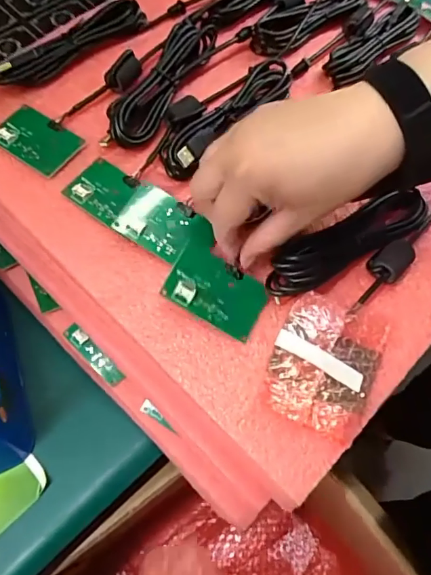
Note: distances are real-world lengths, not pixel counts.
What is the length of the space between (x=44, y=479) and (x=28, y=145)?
0.301m

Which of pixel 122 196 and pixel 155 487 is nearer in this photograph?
pixel 122 196

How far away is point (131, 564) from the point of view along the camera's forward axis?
0.624 meters

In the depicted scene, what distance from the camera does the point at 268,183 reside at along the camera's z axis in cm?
26.5

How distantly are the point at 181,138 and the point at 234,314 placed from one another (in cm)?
14.9

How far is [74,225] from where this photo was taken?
1.163 feet

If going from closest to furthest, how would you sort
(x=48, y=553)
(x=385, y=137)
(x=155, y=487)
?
(x=385, y=137), (x=48, y=553), (x=155, y=487)

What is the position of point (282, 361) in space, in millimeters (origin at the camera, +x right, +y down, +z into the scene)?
(45, 50, 307)

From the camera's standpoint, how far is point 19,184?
369mm

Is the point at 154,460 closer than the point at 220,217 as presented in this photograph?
No

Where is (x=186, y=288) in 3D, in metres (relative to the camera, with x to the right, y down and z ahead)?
(-0.020, 0.001, 0.313)

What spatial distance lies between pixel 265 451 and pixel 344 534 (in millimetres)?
431

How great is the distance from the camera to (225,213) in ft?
0.947

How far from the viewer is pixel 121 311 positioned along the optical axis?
12.91 inches

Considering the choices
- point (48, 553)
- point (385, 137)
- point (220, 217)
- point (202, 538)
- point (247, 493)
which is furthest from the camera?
point (202, 538)

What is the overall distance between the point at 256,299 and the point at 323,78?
235 mm

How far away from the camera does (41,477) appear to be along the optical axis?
0.429 meters

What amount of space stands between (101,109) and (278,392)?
27.9 centimetres

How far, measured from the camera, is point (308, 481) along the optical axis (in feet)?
0.959

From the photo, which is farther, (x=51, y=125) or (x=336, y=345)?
(x=51, y=125)

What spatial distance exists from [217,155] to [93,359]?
0.764 ft

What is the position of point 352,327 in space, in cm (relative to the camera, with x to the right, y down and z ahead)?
(9.4, 2.7, 31.4)

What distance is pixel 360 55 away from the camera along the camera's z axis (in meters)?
0.432
